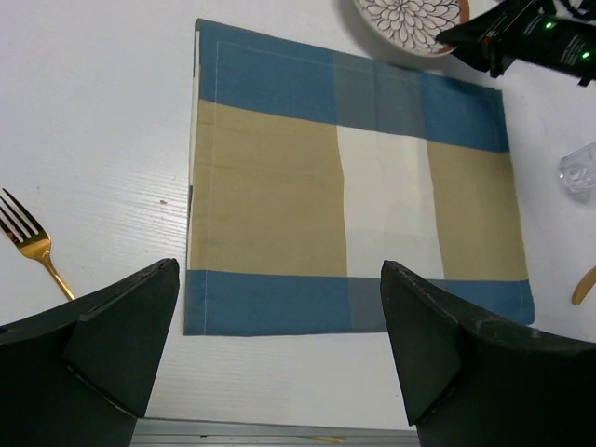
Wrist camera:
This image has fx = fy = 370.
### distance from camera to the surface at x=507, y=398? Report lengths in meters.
0.062 m.

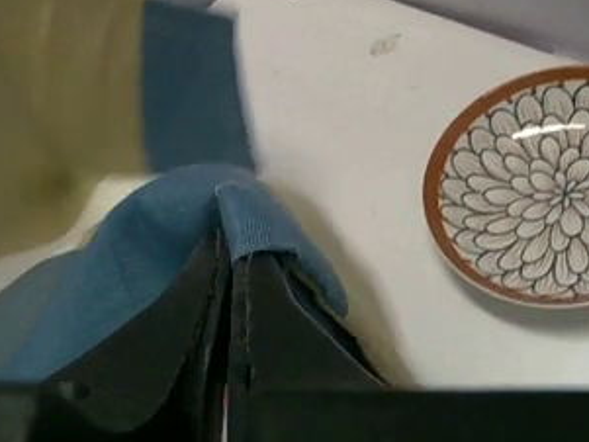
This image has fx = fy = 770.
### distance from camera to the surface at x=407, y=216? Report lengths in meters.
0.650 m.

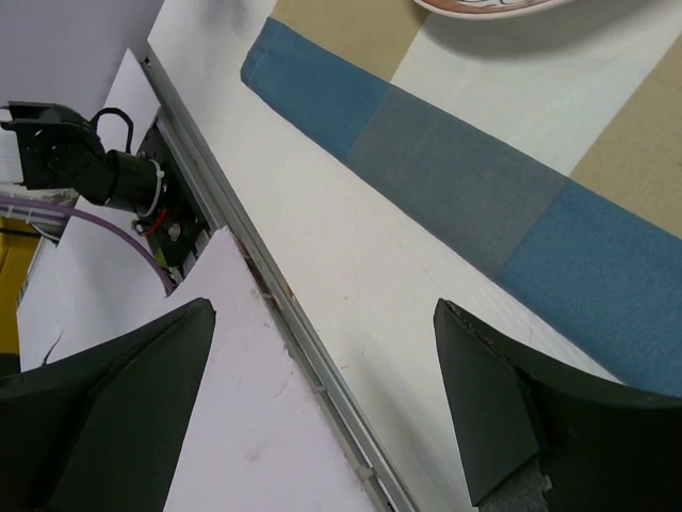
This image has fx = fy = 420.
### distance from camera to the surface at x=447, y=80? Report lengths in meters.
0.255 m.

